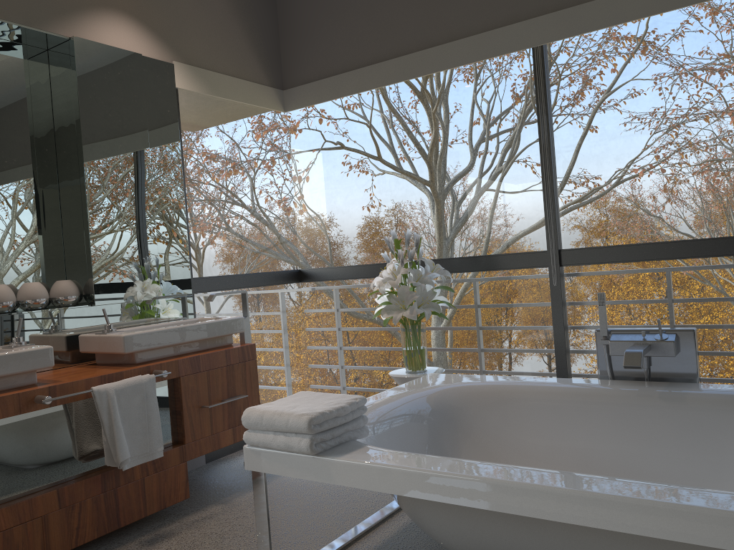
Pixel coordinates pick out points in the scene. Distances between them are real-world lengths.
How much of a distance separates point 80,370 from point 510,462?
193 centimetres

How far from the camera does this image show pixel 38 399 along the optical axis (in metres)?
2.39

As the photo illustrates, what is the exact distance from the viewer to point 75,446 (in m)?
2.58

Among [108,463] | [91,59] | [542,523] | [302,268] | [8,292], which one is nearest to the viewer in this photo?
[542,523]

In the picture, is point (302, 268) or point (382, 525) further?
point (302, 268)

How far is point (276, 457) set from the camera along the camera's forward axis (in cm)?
207

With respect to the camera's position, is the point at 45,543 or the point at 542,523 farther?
the point at 45,543

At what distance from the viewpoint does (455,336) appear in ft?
193

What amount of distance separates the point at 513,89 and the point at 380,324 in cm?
719

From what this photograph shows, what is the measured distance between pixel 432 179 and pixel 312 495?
13.0 metres

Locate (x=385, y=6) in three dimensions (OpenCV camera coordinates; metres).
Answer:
(0.11, -1.63, 3.94)

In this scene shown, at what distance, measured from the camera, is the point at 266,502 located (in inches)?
83.0

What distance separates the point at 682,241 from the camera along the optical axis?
3.10m

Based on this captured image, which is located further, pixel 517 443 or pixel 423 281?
pixel 423 281

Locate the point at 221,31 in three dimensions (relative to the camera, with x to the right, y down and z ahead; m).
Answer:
(-0.91, -1.49, 3.97)

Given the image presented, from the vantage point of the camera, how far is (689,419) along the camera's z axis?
2.39 metres

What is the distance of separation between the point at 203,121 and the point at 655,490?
9.01 m

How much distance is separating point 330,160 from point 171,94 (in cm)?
338

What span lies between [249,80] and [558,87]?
11477mm

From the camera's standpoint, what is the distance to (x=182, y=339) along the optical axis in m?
3.07

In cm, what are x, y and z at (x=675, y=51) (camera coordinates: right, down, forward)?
(234, -165, 483)

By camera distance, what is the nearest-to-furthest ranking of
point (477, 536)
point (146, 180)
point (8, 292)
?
point (477, 536) → point (8, 292) → point (146, 180)

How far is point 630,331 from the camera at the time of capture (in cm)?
274
